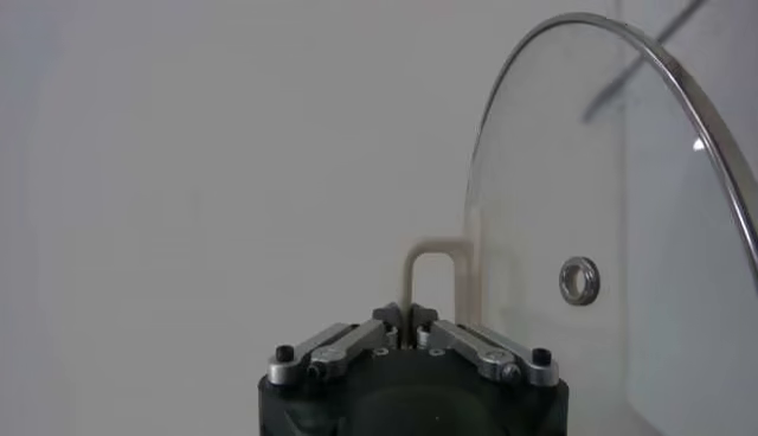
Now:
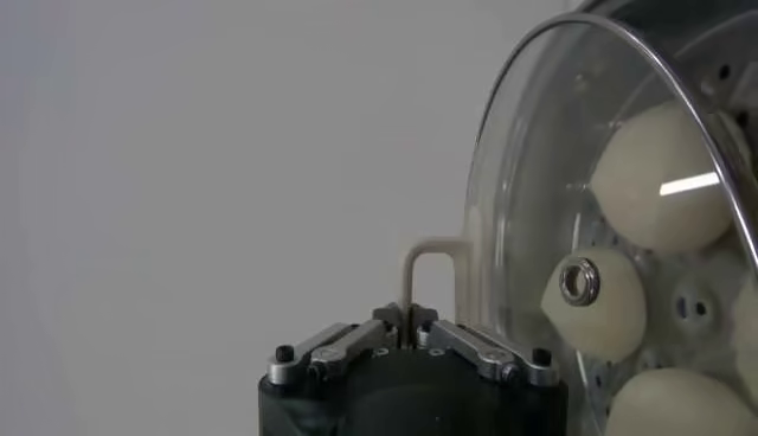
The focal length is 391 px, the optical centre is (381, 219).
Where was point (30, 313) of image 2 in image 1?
[42, 66]
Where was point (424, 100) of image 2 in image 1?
out of view
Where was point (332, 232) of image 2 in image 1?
out of view
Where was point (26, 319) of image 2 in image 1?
[39, 72]
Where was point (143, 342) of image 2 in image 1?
[160, 89]
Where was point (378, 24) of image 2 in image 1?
out of view
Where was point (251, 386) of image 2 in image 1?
[274, 127]
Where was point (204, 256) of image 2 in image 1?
out of view
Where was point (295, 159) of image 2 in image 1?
out of view
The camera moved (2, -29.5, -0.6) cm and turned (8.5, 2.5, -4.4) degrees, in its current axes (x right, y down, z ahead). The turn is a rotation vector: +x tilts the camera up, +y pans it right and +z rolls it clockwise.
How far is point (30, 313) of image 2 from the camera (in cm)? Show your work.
Match in image 1: (42, 66)
Lens distortion: small
Without the rotation = (42, 66) rotated by (-8.5, -2.5, 4.4) degrees = (40, 100)
Parallax in y = 100 - 313 = -213 px
Pixels from centre = 100 - 219 = -119 px
Depth = (focal length * move down - pixels from centre * move ahead) / parallax = (391 * (-29.5) - (-119) * (-0.6)) / (-213) = (-11534.5 - 71.4) / (-213) = -11605.9 / (-213) = 54.5 cm
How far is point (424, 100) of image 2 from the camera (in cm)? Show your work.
Match in image 1: out of view, so can't triangulate
Depth by eye ≈ 61.9 cm
